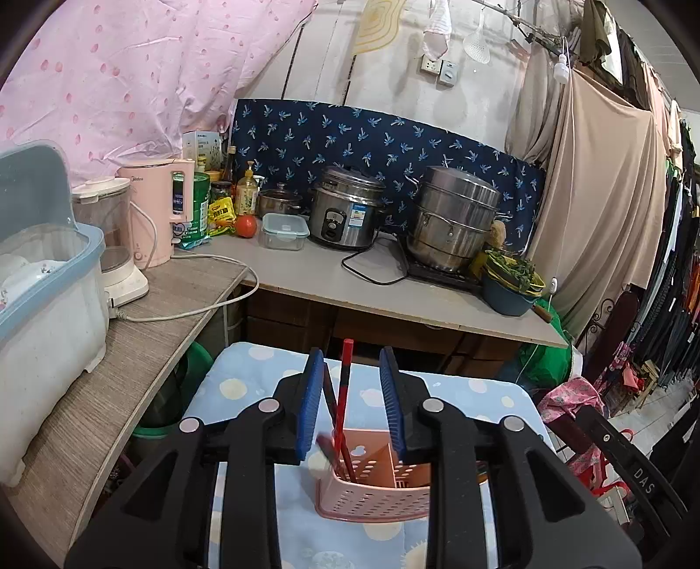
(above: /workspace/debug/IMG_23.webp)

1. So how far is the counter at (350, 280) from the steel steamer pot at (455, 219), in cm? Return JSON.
{"answer_cm": 37.1}
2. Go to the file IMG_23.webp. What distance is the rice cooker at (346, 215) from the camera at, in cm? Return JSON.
{"answer_cm": 84.8}
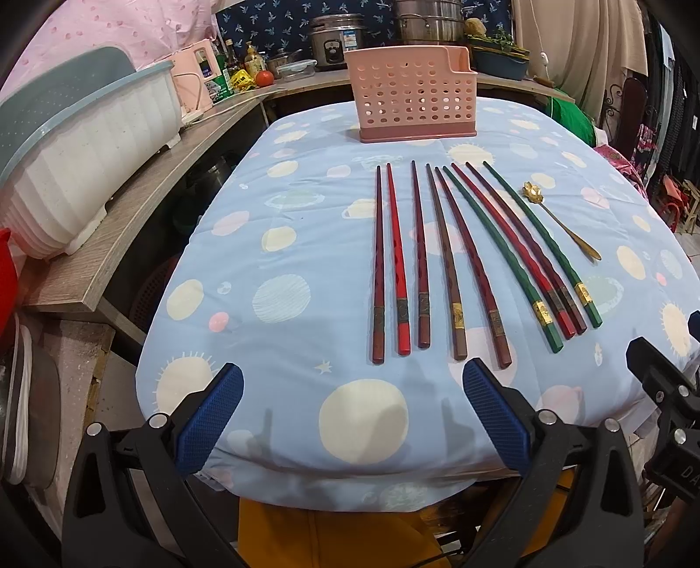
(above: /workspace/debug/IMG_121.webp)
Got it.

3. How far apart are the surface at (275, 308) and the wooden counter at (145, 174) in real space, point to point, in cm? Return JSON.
{"answer_cm": 37.0}
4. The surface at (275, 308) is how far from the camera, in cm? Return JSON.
{"answer_cm": 20.0}
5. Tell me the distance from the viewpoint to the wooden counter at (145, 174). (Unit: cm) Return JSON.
{"answer_cm": 32.3}
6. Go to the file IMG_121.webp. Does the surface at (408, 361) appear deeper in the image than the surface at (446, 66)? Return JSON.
{"answer": false}
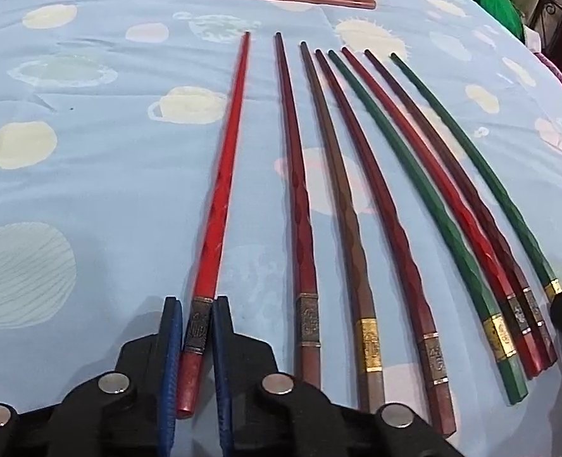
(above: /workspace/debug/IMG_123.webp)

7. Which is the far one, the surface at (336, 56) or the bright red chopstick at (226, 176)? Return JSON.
{"answer": "surface at (336, 56)"}
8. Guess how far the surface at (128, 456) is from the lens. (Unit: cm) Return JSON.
{"answer_cm": 6.4}
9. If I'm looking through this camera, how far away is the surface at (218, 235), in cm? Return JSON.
{"answer_cm": 14.7}
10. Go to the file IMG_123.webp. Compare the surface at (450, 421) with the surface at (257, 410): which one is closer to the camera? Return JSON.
{"answer": "surface at (257, 410)"}
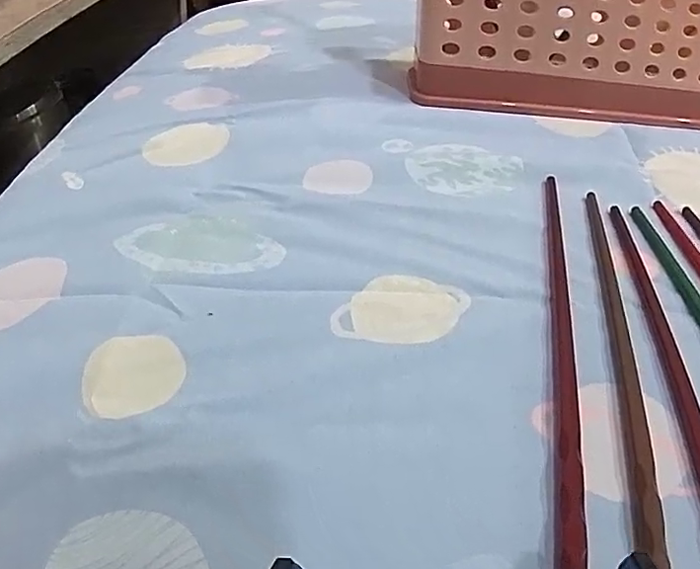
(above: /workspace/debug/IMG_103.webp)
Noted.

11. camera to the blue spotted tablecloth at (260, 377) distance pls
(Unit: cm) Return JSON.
{"answer_cm": 17.7}
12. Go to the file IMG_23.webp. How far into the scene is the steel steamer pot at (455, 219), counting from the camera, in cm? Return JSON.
{"answer_cm": 76.1}
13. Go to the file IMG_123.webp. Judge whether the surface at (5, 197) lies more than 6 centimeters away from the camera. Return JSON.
{"answer": true}
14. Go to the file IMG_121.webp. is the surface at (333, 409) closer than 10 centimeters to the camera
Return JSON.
{"answer": false}
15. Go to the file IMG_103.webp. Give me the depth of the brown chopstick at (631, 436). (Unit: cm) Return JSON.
{"answer_cm": 15.3}
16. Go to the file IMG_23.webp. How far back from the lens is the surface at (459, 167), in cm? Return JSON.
{"answer_cm": 101.1}
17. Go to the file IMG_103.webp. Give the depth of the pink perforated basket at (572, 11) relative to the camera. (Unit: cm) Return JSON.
{"answer_cm": 28.3}
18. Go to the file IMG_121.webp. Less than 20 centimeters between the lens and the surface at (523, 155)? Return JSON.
{"answer": false}
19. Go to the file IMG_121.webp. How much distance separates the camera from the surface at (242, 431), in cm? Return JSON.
{"answer_cm": 14.4}
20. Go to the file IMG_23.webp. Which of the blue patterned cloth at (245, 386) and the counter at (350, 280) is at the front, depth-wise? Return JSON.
{"answer": "blue patterned cloth"}
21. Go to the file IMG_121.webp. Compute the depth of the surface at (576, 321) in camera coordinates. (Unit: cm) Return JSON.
{"answer_cm": 14.3}
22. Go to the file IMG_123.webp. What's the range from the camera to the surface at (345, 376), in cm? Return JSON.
{"answer_cm": 12.8}
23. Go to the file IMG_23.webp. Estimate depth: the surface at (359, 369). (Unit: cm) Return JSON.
{"answer_cm": 50.2}
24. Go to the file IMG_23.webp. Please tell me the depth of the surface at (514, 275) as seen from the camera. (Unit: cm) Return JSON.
{"answer_cm": 70.9}
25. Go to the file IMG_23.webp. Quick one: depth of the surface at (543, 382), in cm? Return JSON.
{"answer_cm": 85.0}
